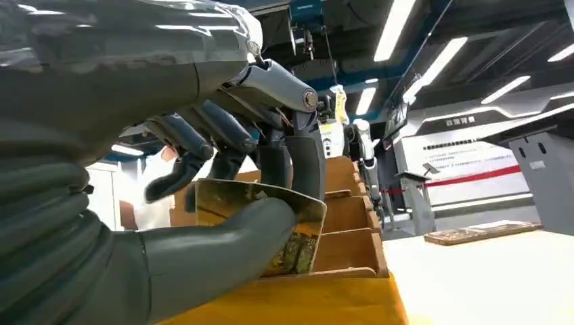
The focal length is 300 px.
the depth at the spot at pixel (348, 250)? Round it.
About 0.17 m.
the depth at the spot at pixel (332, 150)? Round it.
About 1.90 m.
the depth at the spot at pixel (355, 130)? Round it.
About 1.89 m.
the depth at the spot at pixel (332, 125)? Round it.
About 1.93 m.
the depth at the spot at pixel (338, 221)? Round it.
About 0.21 m.
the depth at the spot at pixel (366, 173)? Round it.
About 1.89 m.
